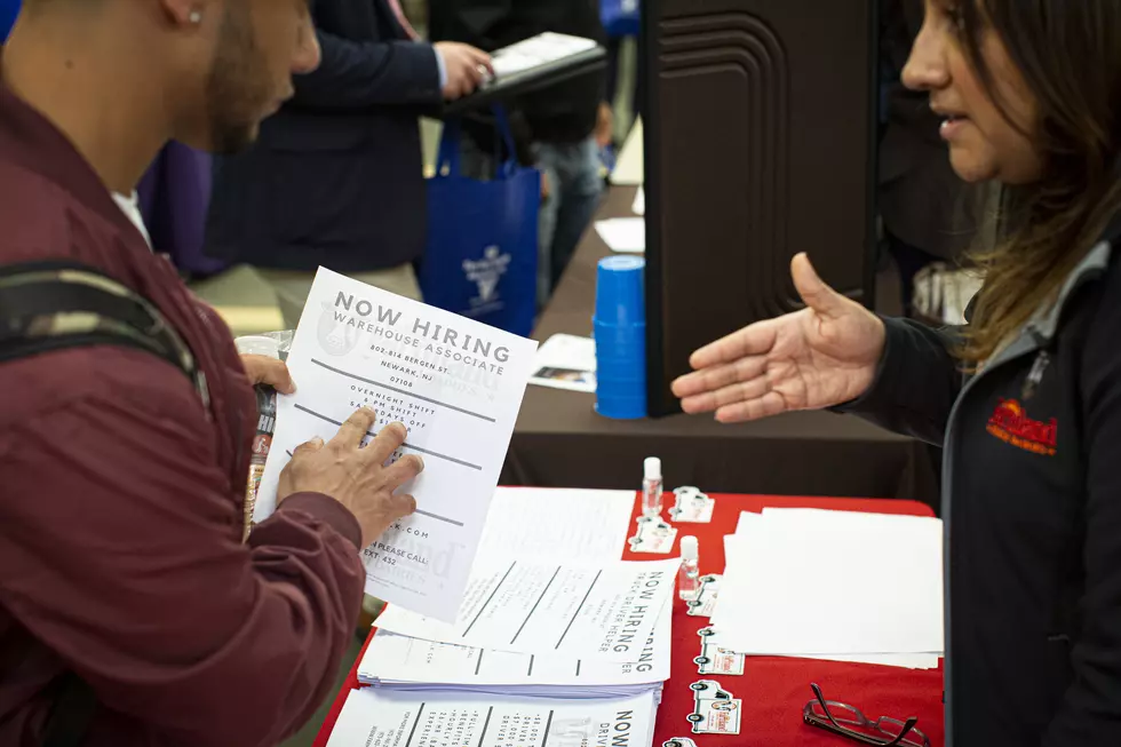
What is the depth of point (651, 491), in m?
1.558
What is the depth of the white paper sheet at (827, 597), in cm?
137.2
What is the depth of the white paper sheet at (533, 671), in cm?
118.8
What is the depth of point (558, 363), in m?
2.088
